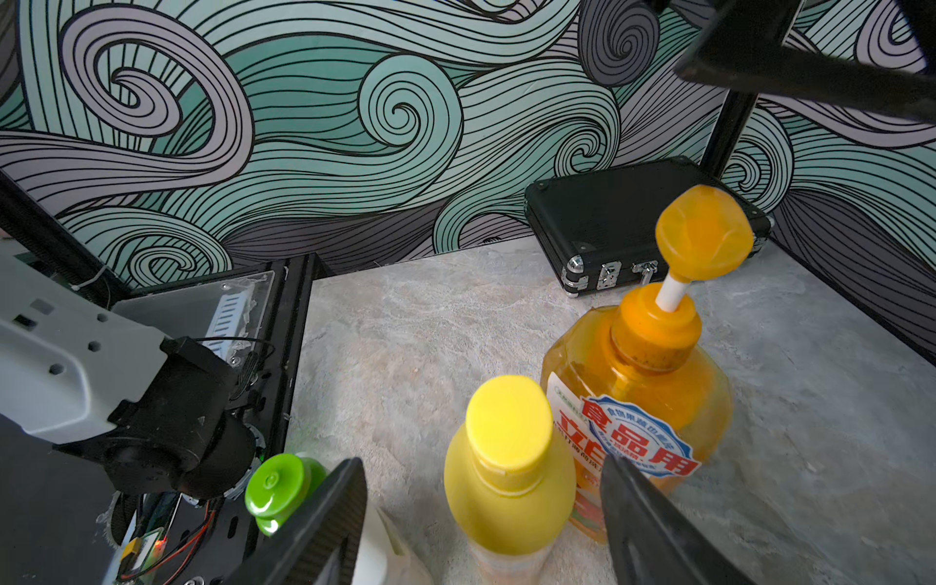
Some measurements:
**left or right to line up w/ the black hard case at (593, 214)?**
right

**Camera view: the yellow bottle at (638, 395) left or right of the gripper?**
right

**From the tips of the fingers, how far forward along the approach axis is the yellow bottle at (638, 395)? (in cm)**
5.2 cm

